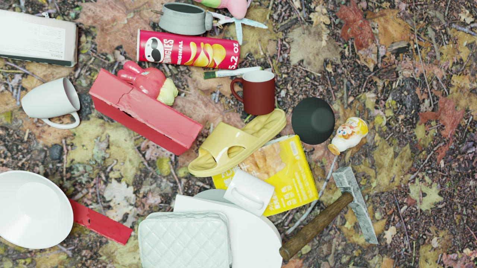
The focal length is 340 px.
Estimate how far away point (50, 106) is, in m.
0.667
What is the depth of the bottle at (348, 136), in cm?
87.2
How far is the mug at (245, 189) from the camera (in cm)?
73.3
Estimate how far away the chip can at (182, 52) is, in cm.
76.6
